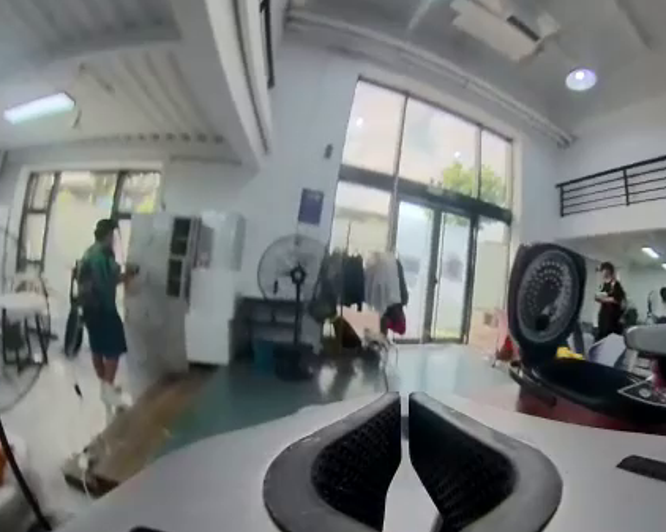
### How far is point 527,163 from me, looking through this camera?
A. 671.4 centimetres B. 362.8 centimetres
B

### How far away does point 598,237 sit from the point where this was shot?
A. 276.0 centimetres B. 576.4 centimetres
A

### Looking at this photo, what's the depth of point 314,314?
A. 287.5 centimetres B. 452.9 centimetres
A

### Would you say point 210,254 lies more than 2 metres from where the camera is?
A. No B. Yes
B

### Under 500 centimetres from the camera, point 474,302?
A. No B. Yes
B

